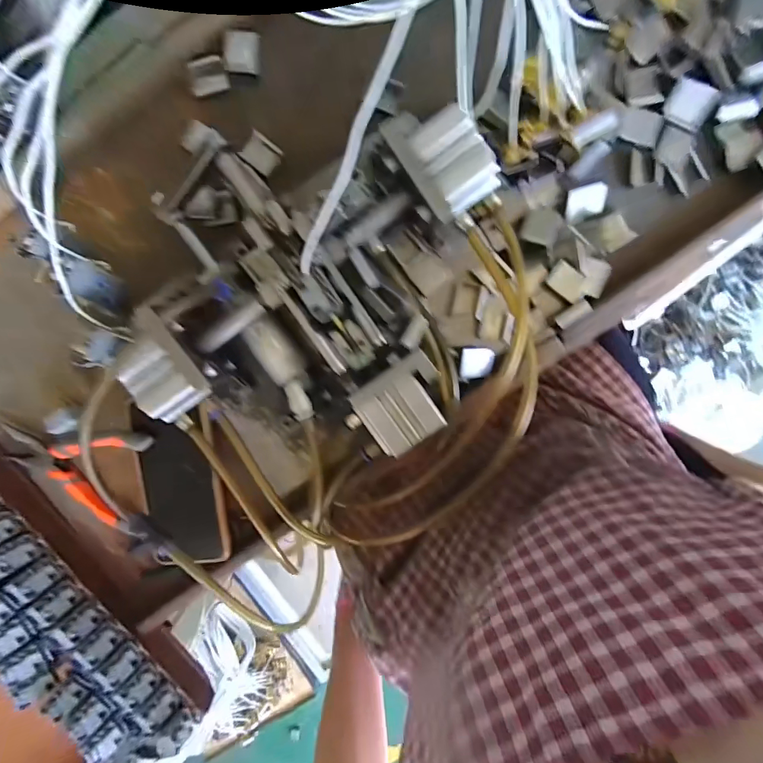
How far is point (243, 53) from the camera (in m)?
0.34
